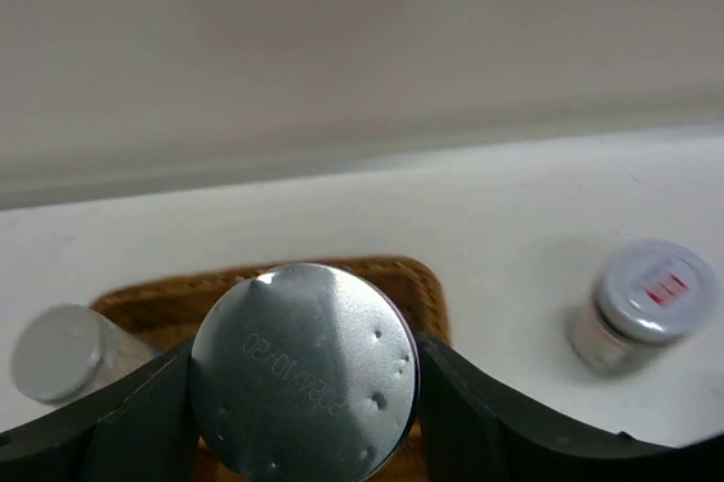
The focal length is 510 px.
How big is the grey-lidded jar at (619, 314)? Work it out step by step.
Physical span ≈ 10.7 cm
Edge pixels: (572, 345), (704, 260)
Span in the image = √((704 − 572)² + (345 − 260)²) = 157 px
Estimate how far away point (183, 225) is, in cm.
50.5
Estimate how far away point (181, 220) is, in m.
0.508
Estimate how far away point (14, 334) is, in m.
0.490
